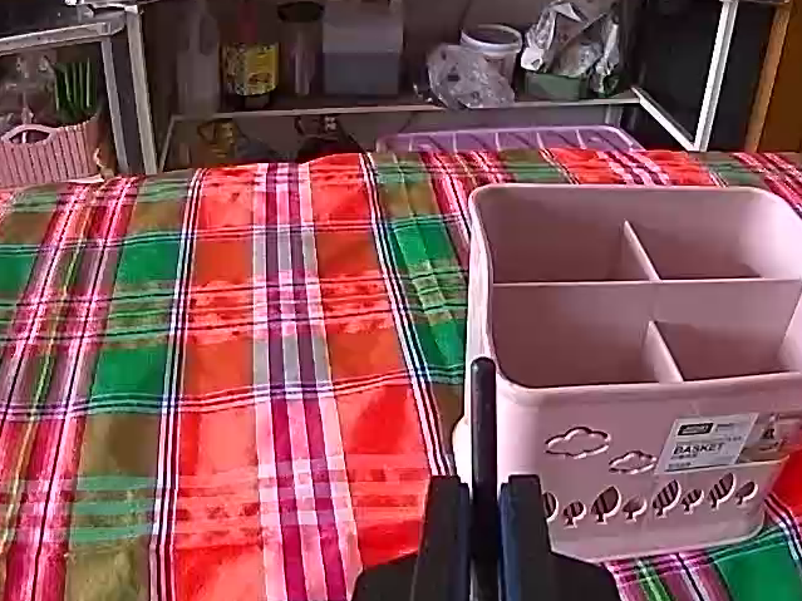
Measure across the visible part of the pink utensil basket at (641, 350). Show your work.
Physical span ≈ 17.1 cm
Opposite edges: (653, 186), (653, 555)
Apparent span = 555 - 186 = 369 px
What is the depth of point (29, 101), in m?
1.050
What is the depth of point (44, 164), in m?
1.068
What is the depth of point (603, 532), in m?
0.335
